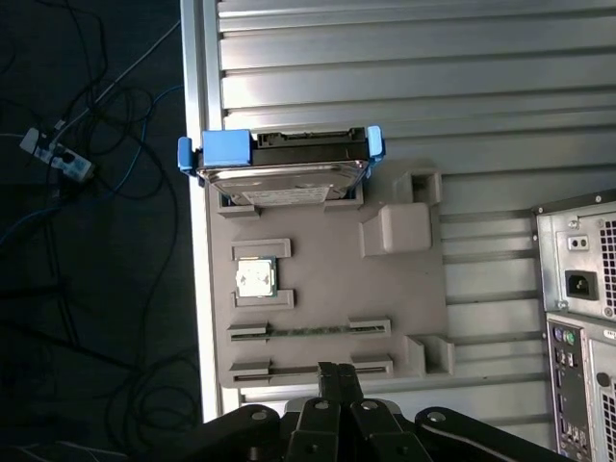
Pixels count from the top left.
How far back from the lens is the spot at pixel (397,446) (millimeters)?
Answer:
89 mm
farther from camera: the grey holder plate @ (404,289) or the disk @ (280,166)?
Answer:
The grey holder plate
please estimate depth for the ribbed metal table @ (385,59)
I need it in millimeters.
Answer:
378 mm
Please give distance of the ribbed metal table @ (385,59) from the grey holder plate @ (404,289). I need it in millimeters.
Answer:
228 mm
Of the spot at pixel (121,360) and the spot at pixel (378,40), which is a longer way from the camera?
Answer:
The spot at pixel (121,360)
Between the spot at pixel (194,82) and the spot at pixel (129,104), what's closest to the camera?
Answer:
The spot at pixel (194,82)
depth of the spot at pixel (209,253)
I need it in millimeters.
Answer:
367 mm
